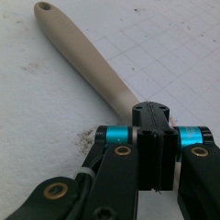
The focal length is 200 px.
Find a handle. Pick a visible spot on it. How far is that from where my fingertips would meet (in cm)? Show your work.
Where the fingertips would meet: pixel (146, 123), depth ~ 11.4 cm
Handle: pixel (86, 59), depth ~ 13.8 cm
Forward = object depth - fingertip depth = 13.8 - 11.4 = 2.4 cm
Right of the fingertips ~ -3.9 cm
Down from the fingertips ~ -4.3 cm
Total distance = sqrt(forward**2 + right**2 + down**2) = sqrt(2.4**2 + (-3.9)**2 + (-4.3)**2) = 6.3 cm
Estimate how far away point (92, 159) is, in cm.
7.2
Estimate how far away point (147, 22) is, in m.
0.204
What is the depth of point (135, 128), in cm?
8.1
